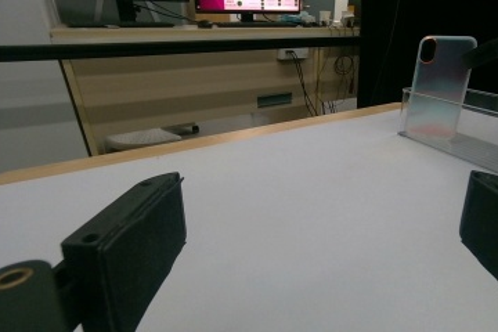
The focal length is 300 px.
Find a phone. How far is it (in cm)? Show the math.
Position in the image: (443, 72)
Opposite edges: (428, 137), (449, 36)
Size in the image = √((449 - 428)² + (137 - 36)²) = 103 px
Real size ≈ 14.4 cm
Depth = focal length × real size / size in the image = 300 × 14.4 / 103 = 41.9 cm
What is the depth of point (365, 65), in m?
1.533
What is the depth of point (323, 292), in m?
0.205
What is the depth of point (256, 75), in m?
1.512
